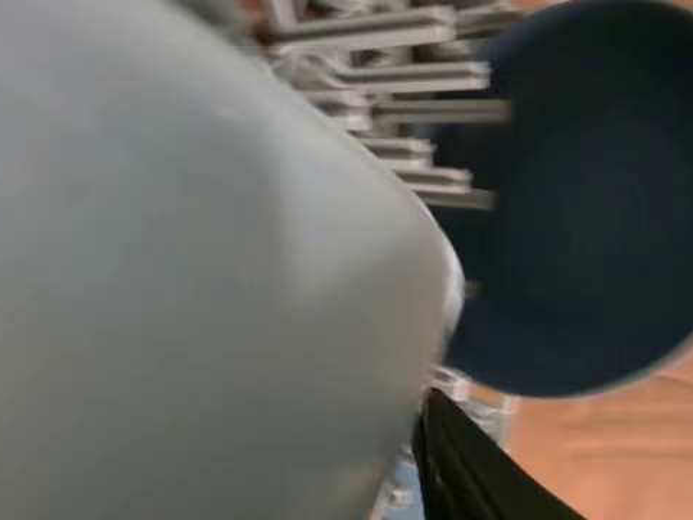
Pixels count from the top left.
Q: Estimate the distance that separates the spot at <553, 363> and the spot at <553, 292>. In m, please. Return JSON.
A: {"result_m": 0.042}
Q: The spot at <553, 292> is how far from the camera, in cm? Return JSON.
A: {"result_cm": 26.2}
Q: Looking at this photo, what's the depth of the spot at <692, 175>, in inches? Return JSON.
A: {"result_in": 8.3}
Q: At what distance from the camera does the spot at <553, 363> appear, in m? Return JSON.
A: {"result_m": 0.238}
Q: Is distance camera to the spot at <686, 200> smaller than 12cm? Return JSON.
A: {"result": false}
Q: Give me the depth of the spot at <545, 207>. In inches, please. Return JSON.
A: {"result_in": 10.7}
